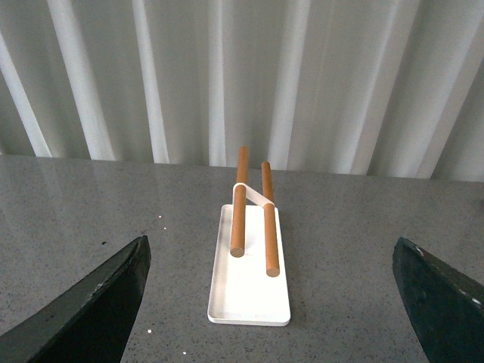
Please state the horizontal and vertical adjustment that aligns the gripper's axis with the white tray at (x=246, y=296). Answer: 0.3 centimeters to the left, 26.1 centimeters down
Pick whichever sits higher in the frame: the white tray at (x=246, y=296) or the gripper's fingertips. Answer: the gripper's fingertips
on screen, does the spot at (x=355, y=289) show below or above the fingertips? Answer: below
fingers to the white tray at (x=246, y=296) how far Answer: 32.8 centimeters
